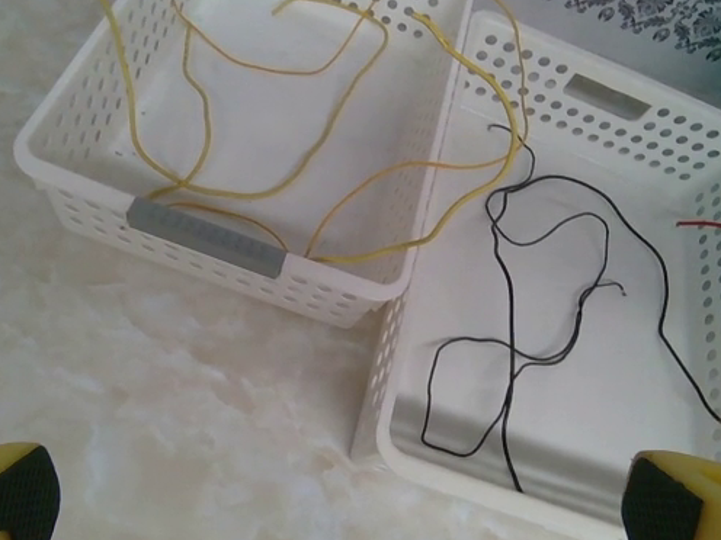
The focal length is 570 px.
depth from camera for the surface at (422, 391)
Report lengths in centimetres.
36.3
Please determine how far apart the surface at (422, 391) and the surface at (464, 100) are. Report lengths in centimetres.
25.0
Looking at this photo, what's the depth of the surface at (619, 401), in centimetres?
40.2
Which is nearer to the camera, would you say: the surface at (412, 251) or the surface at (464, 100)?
surface at (412, 251)
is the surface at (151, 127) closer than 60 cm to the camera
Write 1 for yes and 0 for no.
1
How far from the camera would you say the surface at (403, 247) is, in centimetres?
31.0
